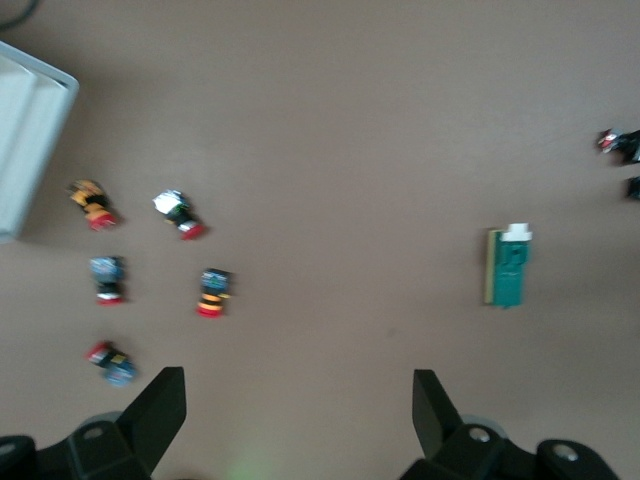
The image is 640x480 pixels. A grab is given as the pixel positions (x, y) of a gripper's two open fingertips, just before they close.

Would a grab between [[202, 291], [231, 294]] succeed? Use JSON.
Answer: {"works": true}

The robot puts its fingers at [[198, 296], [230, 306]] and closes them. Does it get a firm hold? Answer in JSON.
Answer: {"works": true}

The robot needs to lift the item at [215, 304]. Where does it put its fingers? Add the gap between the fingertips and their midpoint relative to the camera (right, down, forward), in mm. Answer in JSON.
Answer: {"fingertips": [[201, 288], [233, 295]], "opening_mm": 54, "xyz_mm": [-173, 78, 638]}

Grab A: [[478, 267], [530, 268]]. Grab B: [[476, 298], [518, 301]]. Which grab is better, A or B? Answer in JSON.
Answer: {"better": "A", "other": "off_balance"}

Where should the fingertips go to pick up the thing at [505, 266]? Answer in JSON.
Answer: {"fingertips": [[477, 265], [531, 260]]}

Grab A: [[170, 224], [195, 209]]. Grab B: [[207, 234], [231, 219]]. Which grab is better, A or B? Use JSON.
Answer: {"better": "A", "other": "misses"}

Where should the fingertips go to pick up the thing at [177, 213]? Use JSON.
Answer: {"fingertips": [[169, 224], [196, 206]]}

